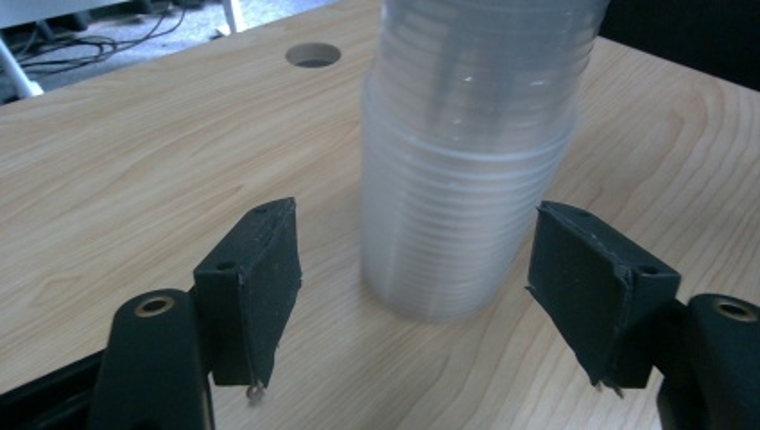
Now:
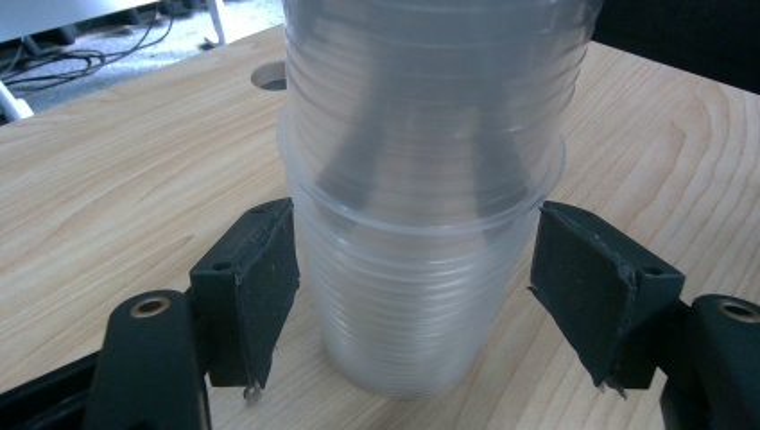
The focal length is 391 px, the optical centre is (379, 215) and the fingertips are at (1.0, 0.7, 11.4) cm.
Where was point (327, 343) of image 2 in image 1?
[369, 270]
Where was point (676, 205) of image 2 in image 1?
[673, 178]
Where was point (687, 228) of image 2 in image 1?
[682, 198]
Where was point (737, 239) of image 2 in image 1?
[726, 207]
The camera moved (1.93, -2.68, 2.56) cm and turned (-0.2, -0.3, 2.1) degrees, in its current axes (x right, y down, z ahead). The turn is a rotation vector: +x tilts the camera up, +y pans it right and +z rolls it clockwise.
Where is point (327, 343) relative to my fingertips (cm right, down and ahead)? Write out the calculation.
Same point in image 1: (369, 270)
Lens distortion: small
Without the rotation = (369, 270) rotated by (0.2, 0.3, -2.1) degrees = (373, 269)
Parallax in y = 269 − 343 = -74 px
Pixels from centre = 269 − 215 = 54 px
Depth = (focal length × move down − pixels from centre × move ahead) / parallax = (391 × (-2.68) − 54 × 2.56) / (-74) = (-1047.88 − 138.24) / (-74) = -1186.12 / (-74) = 16.0 cm
Right of the camera = (x − centre x) × depth / focal length = (327 − 379) × 16.0 / 391 = -2.1 cm
Down from the camera = (y − centre y) × depth / focal length = (343 − 215) × 16.0 / 391 = 5.2 cm
Offset = (right, down, depth) − fingertips = (-2.1, 5.2, 16.0) − (1.0, 0.7, 11.4) = (-3.1, 4.5, 4.6) cm
Would closing now pinch that exact spot? no
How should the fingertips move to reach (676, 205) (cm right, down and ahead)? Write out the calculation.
Same point in image 1: (673, 178)
Lens distortion: small
Without the rotation = (673, 178) rotated by (0.2, 0.3, -2.1) degrees = (675, 166)
Parallax in y = 166 − 205 = -39 px
Pixels from centre = 166 − 215 = -49 px
Depth = (focal length × move down − pixels from centre × move ahead) / parallax = (391 × (-2.68) − (-49) × 2.56) / (-39) = (-1047.88 − (-125.44)) / (-39) = -922.44 / (-39) = 23.7 cm
Right of the camera ≈ 18.2 cm
Down from the camera ≈ -0.7 cm
Offset = (right, down, depth) − fingertips = (18.2, -0.7, 23.7) − (1.0, 0.7, 11.4) = (17.2, -1.4, 12.3) cm
Would closing now pinch that exact spot? no
